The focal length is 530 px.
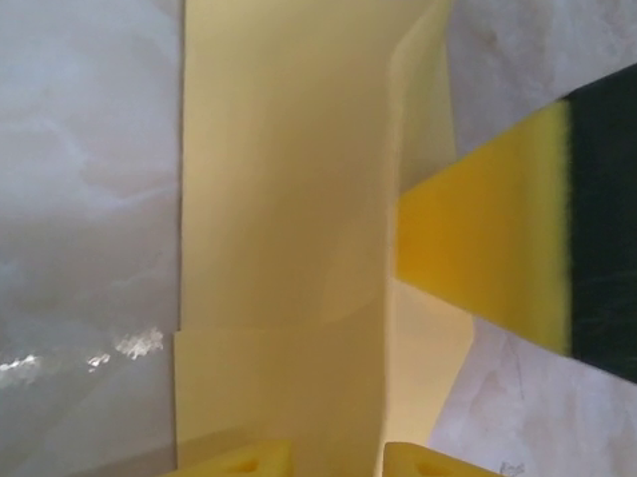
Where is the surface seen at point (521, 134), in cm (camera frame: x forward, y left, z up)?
(7.1, -2.8, 1.4)

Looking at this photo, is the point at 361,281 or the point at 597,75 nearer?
the point at 361,281

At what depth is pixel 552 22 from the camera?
243mm

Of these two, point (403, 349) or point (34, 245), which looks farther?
point (403, 349)

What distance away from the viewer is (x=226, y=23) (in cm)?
12.0

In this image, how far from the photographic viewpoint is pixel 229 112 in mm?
115

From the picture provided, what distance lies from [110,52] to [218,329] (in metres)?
0.056

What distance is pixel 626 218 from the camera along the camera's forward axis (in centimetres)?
6.0

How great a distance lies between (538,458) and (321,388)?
9.7cm

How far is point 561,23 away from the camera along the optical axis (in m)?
0.250

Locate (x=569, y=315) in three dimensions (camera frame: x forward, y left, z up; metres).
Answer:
(0.063, -0.031, -0.010)

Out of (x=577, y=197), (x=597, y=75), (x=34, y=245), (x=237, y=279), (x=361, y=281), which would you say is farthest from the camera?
(x=597, y=75)

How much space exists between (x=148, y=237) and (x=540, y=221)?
0.068 meters

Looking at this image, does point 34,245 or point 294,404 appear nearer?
point 34,245

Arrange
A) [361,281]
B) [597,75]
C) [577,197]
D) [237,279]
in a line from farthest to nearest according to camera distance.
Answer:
[597,75] → [361,281] → [237,279] → [577,197]

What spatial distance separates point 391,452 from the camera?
82 mm

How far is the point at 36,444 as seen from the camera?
0.079m

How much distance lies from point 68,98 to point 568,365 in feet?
0.599

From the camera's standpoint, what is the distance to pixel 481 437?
5.86 inches

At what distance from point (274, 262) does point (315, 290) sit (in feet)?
0.041

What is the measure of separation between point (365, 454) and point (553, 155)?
0.082 m

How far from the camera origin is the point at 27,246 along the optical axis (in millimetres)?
85

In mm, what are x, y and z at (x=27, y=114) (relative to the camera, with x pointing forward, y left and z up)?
(89, 48, 20)
